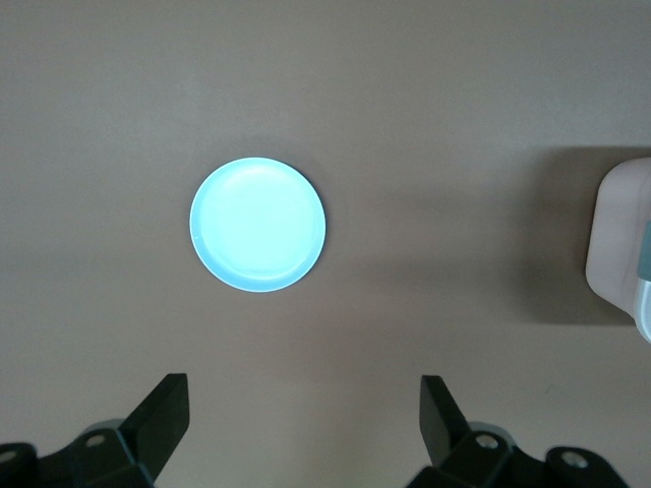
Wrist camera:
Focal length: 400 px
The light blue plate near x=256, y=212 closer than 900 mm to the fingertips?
yes
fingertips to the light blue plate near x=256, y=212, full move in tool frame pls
left 90 mm, up 77 mm, forward 393 mm
